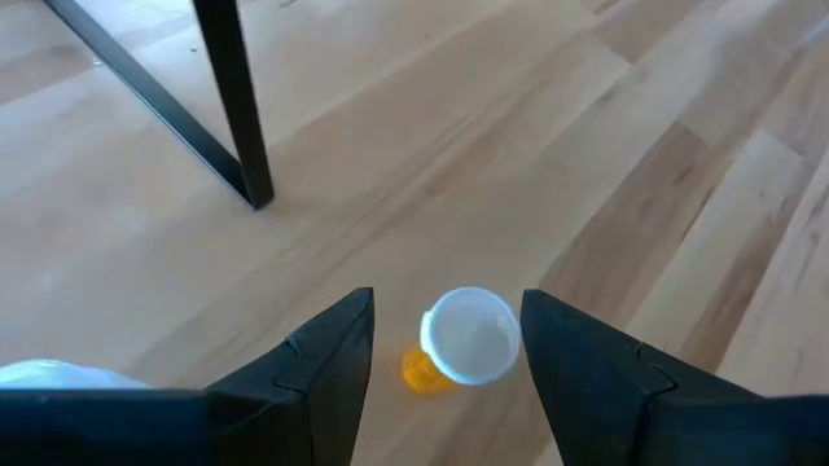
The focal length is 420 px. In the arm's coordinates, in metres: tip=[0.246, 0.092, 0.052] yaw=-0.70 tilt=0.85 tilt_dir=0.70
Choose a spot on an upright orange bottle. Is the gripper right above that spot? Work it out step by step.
Upright orange bottle: at (456, 343)
Spot straight below the gripper: (450, 315)
Gap right in the picture ≈ 0.002 m
Gap up in the picture ≈ -0.007 m
Picture right, in the arm's axes = (cos(yaw), sin(yaw)) = (cos(-0.70), sin(-0.70)) = (0.765, -0.644)
Picture up, in the arm's axes = (-sin(yaw), cos(yaw)) = (0.644, 0.765)
Move = gap right × picture right + gap up × picture up = 0.002 × (0.765, -0.644) + (-0.007) × (0.644, 0.765) = (-0.003, -0.007) m
Goal = tip + move = (0.246, 0.092) + (-0.003, -0.007) = (0.243, 0.085) m
Distance to move = √((-0.003)² + (-0.007)²) = 0.008 m
Lined up (within 0.02 m)? 0.008 < 0.02, so yes
